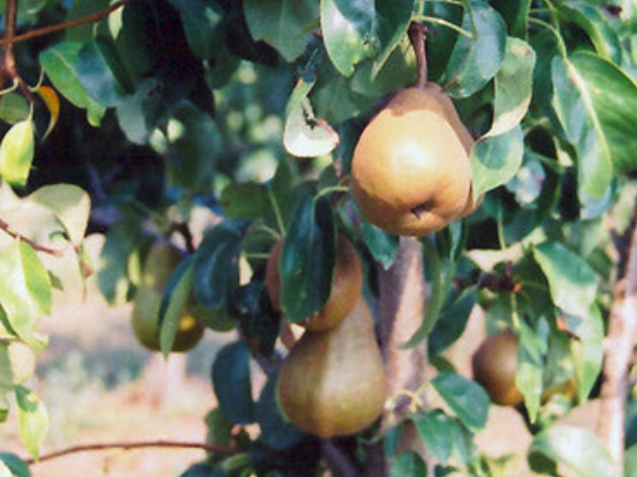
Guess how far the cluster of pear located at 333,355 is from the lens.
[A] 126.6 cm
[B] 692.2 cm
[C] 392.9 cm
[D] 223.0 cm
A
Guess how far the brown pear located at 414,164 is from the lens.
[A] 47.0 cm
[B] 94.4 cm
B
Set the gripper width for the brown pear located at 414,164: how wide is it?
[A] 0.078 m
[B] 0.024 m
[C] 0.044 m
A
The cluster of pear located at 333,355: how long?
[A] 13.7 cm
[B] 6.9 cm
A
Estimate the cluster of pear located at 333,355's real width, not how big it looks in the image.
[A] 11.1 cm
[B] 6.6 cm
B
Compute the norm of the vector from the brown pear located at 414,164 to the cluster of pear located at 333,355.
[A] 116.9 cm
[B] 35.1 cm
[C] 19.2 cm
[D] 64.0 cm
B
